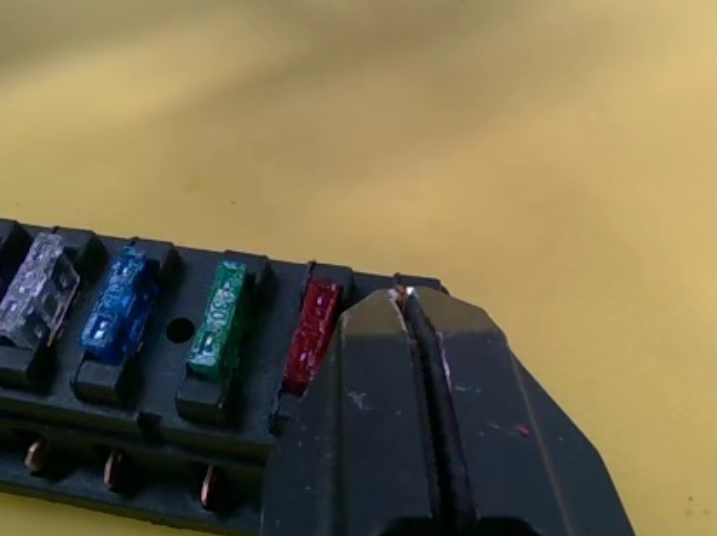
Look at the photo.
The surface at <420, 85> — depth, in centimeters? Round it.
~18 cm
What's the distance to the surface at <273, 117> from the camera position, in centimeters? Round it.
~18 cm
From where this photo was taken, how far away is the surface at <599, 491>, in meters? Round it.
~0.06 m
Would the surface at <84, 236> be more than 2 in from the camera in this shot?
Yes
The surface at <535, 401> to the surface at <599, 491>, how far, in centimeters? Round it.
~1 cm
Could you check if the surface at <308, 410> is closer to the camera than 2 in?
No
